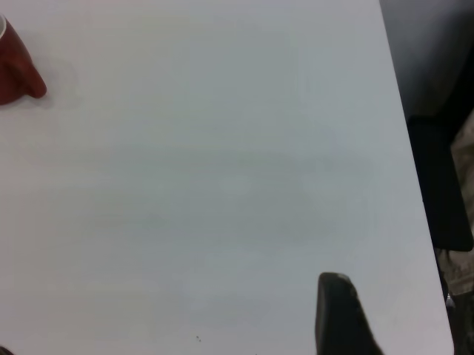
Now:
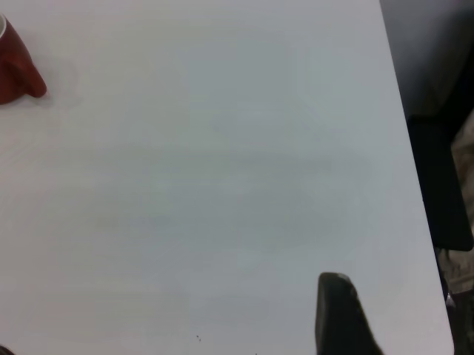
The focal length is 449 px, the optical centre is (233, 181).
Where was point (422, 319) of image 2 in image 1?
[421, 319]
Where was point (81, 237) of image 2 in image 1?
[81, 238]
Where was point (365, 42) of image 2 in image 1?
[365, 43]
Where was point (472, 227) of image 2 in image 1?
[471, 227]
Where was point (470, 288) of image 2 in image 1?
[470, 290]
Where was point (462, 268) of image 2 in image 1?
[463, 269]
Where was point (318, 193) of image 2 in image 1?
[317, 193]
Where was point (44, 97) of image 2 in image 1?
[44, 97]
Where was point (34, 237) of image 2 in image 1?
[34, 237]
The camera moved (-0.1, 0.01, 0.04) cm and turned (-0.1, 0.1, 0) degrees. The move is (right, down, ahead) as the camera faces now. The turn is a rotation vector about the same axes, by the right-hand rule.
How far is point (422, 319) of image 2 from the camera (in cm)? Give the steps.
In image 1: (421, 319)
Lens distortion: small
Corrected for the turn = (421, 319) rotated by (0.1, -0.1, 0) degrees = (420, 318)
Shift in x = 420 − 422 = -2 px, too small to triangulate
Depth by eye ≈ 42.6 cm
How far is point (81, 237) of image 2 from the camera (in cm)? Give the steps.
In image 1: (81, 238)
Lens distortion: small
Corrected for the turn = (81, 238) rotated by (0.1, -0.1, 0) degrees = (80, 237)
Shift in x = 80 − 81 = -1 px, too small to triangulate
Depth by eye ≈ 46.0 cm
